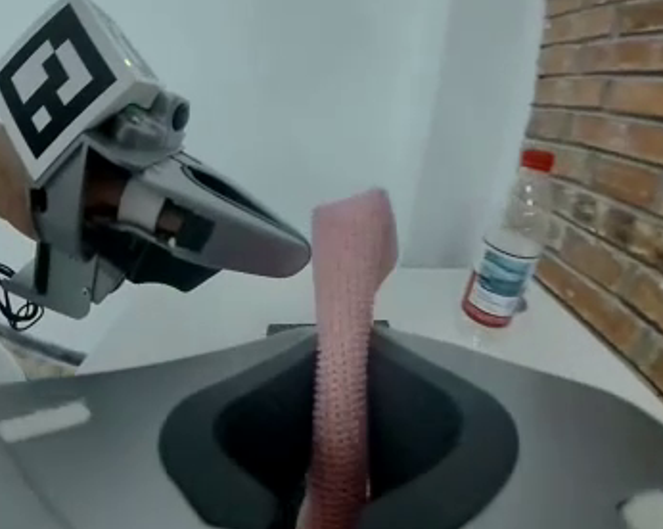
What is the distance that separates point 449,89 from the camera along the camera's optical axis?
0.43 meters

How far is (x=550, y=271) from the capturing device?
16.36 inches

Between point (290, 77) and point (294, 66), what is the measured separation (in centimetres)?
2.6

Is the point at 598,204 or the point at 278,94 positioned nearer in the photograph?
the point at 598,204

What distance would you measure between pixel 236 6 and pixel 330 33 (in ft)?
0.73

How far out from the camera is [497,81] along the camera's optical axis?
41.3cm

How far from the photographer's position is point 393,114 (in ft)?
1.82

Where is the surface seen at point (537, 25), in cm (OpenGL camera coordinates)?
(39.5, 42.7, -34.3)

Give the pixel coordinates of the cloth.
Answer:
(345, 357)

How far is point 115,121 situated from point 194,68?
0.59 metres

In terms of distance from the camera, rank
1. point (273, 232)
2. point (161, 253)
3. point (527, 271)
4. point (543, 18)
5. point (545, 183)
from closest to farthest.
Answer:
point (273, 232) < point (161, 253) < point (545, 183) < point (527, 271) < point (543, 18)

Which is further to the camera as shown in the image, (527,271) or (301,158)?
(301,158)

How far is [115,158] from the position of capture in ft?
0.33

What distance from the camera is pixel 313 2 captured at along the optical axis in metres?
0.44

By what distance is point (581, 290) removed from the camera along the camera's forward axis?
354 millimetres

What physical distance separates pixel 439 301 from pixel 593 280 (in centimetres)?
22.9

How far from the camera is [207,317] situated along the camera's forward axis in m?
0.33

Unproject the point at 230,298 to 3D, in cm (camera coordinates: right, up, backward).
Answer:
(-12.6, -4.5, -36.4)
